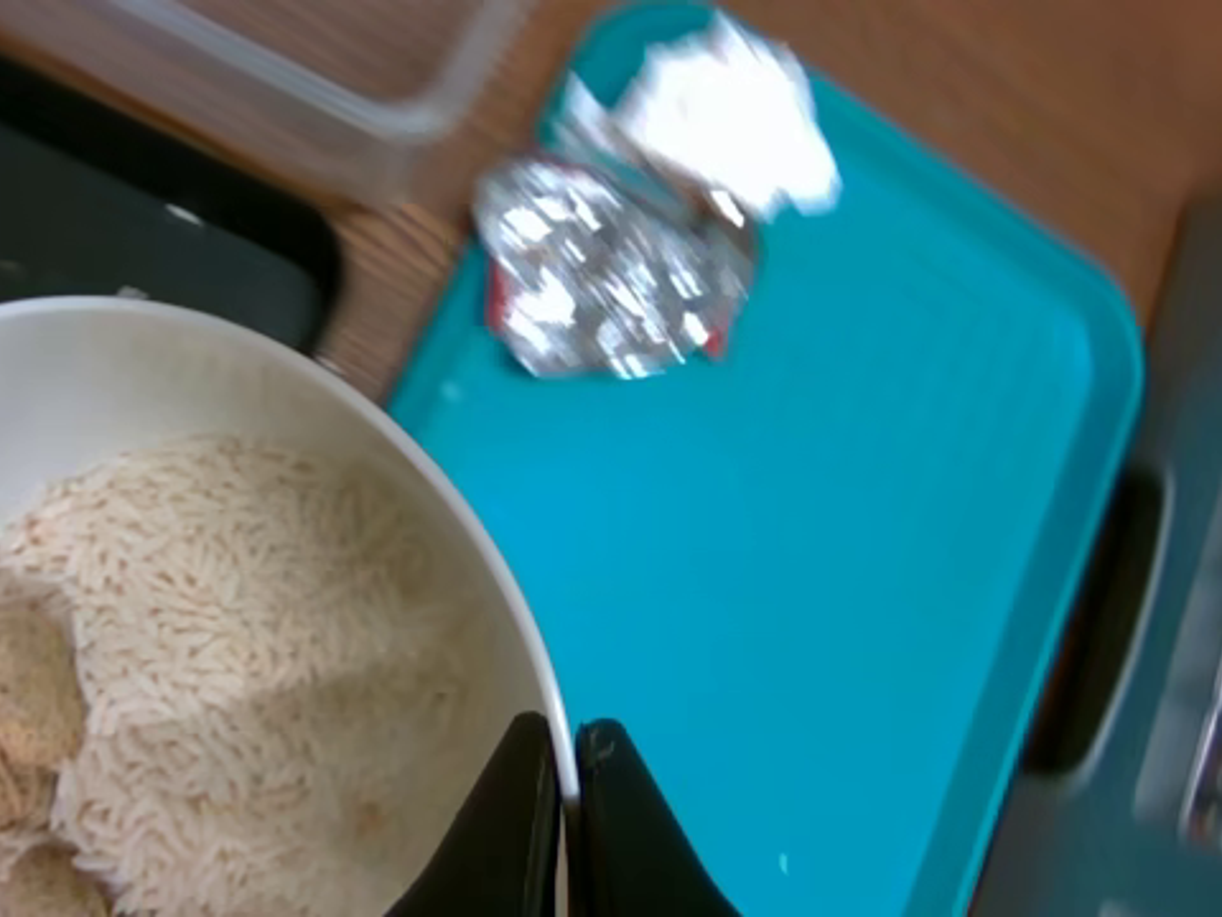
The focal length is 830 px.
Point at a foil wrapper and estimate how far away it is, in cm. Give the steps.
Position in the image: (619, 271)
Edges: (493, 264), (750, 272)
Size in the image = √((750 - 493)² + (272 - 264)²) = 257 px
True size ≈ 9.9 cm
Depth = focal length × true size / size in the image = 830 × 9.9 / 257 = 32.0 cm
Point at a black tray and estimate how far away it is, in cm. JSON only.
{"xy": [31, 194], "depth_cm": 28.0}
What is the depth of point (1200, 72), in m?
0.44
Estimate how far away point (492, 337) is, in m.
0.32
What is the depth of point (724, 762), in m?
0.33
